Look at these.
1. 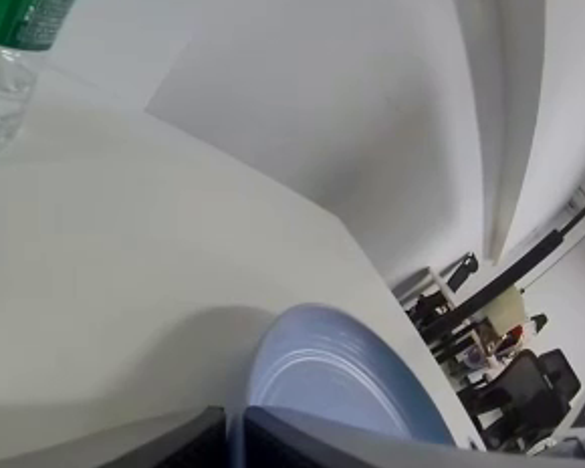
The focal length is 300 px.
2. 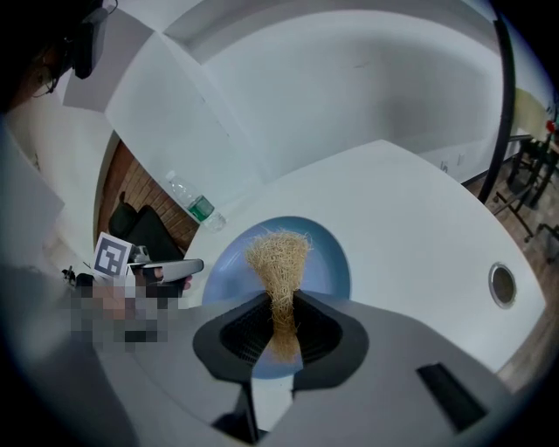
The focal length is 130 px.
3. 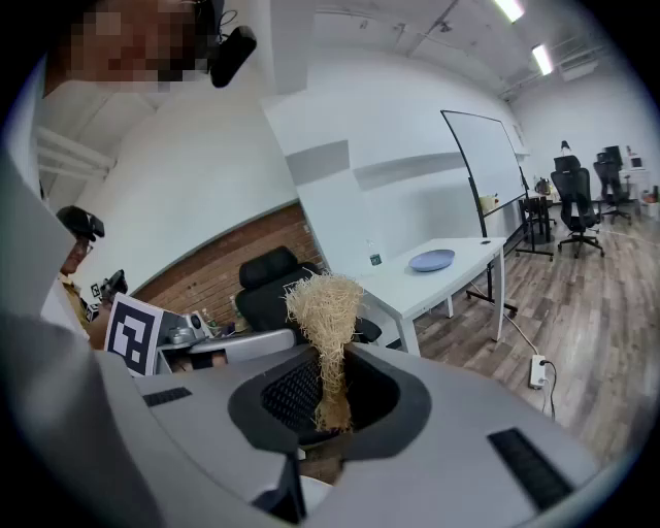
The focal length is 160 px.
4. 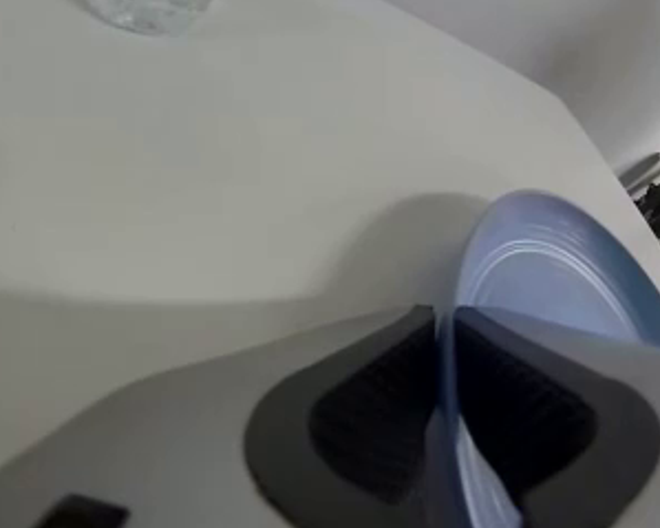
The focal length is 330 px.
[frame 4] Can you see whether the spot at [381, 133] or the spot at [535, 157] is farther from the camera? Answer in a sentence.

Of the spot at [381, 133] and the spot at [535, 157], the more distant from the viewpoint is the spot at [535, 157].

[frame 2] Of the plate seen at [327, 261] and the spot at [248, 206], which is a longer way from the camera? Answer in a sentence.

Of the plate seen at [327, 261] and the spot at [248, 206], the one farther from the camera is the spot at [248, 206].

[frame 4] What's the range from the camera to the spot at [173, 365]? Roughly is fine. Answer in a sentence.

From the look of it, the spot at [173, 365] is 111 millimeters from the camera.

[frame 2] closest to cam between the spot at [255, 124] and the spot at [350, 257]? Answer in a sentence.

Between the spot at [255, 124] and the spot at [350, 257], the lens is nearest to the spot at [350, 257].

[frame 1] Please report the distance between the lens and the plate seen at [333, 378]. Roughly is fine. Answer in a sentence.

The z-distance from the camera to the plate seen at [333, 378] is 199 millimeters.

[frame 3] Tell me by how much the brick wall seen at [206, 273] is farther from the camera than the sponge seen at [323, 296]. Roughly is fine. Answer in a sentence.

The difference in camera distance, the brick wall seen at [206, 273] minus the sponge seen at [323, 296], is 992 millimeters.

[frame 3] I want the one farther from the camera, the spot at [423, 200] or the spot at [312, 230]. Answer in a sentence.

For the spot at [423, 200] versus the spot at [312, 230], the deeper object is the spot at [423, 200].

